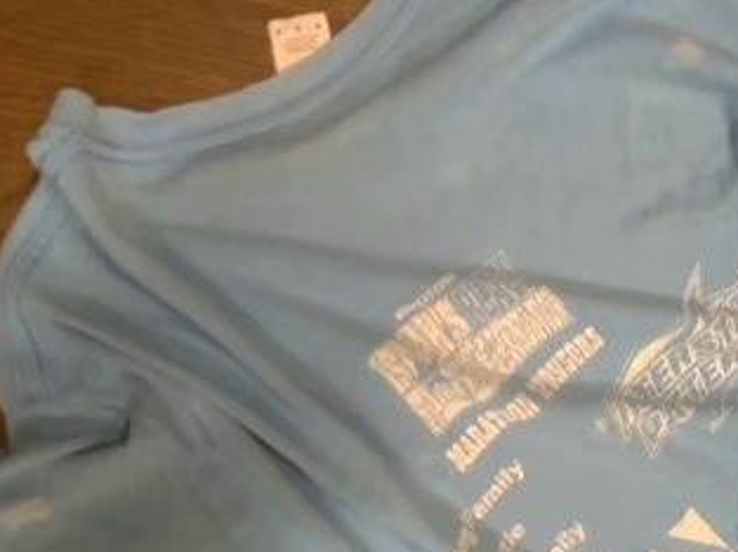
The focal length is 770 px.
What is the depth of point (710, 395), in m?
0.36
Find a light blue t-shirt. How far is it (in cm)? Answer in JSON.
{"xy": [442, 305], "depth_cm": 34.4}
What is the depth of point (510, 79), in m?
0.34
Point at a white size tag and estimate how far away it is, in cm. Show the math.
Pixel: (300, 34)
Edges: (271, 46), (329, 36)
Apparent size = sqrt((329 - 271)**2 + (46 - 36)**2) = 59 px
Physical size ~ 2.6 cm
Depth = focal length * physical size / apparent size = 770 * 2.6 / 59 = 33.9 cm
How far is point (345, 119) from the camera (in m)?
0.34
